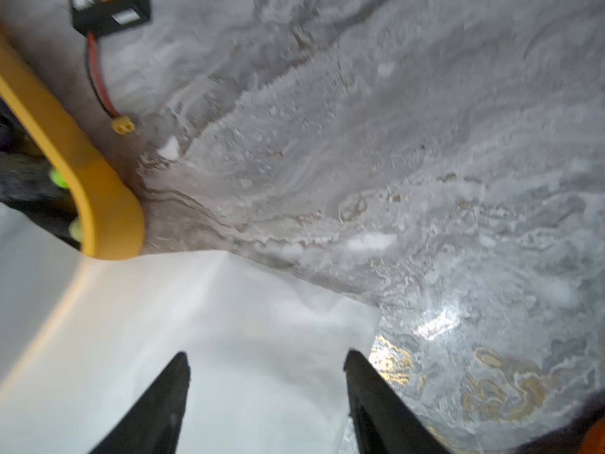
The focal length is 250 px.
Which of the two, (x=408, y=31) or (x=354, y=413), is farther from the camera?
(x=408, y=31)

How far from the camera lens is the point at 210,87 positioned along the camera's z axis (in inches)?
7.94

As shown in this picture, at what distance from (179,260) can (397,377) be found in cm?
18.9

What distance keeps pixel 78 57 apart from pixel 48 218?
0.146 meters

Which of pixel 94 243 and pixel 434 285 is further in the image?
pixel 434 285

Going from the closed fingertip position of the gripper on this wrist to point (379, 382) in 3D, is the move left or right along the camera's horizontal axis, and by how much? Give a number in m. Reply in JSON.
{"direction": "right", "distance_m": 0.034}

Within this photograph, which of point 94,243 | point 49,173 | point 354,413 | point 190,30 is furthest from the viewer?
point 190,30

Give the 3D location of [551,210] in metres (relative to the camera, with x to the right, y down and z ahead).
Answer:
(0.154, -0.010, 0.181)

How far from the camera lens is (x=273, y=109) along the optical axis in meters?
0.197

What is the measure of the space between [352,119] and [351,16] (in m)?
0.070

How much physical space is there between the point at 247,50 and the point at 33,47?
0.226 meters

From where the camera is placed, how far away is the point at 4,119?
0.183 m

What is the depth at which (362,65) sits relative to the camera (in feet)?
0.622

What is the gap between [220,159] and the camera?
0.202 meters

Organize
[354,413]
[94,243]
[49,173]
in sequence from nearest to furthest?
1. [354,413]
2. [94,243]
3. [49,173]

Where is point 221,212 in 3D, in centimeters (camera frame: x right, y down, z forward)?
(-6.8, -1.1, 20.4)

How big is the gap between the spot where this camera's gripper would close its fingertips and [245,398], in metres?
0.143

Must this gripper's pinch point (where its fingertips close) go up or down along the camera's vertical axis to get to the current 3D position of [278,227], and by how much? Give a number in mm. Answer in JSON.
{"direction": "up", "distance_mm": 49}

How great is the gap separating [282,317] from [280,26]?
213 millimetres

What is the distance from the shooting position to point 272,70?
196mm

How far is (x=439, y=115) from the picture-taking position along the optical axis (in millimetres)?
186

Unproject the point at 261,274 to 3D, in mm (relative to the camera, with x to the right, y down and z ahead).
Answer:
(-34, 36, 202)

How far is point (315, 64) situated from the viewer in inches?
7.60

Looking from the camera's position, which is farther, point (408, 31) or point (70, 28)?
point (70, 28)

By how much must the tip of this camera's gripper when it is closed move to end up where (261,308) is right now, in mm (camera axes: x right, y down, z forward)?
(-22, 12, 108)

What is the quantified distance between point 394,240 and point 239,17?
0.203 metres

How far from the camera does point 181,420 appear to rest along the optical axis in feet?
0.273
